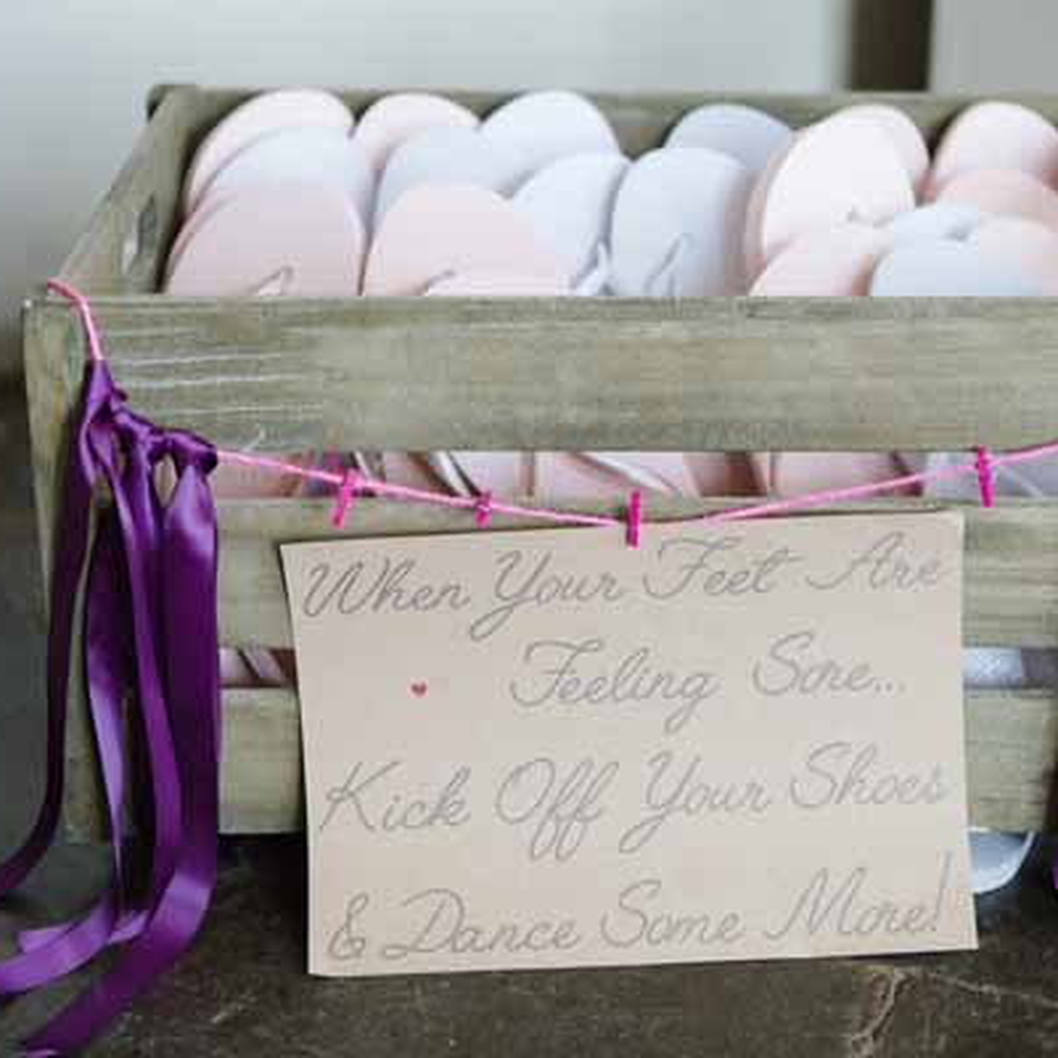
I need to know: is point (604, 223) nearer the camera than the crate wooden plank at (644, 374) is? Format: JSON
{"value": false}
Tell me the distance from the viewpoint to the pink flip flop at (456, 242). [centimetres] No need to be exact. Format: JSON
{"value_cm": 139}
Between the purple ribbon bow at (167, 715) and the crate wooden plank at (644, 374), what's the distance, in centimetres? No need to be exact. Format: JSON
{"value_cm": 24}
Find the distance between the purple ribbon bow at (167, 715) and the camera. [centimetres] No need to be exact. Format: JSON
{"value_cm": 126}
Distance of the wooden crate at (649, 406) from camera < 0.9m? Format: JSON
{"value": false}
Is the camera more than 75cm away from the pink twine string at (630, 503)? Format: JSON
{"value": true}
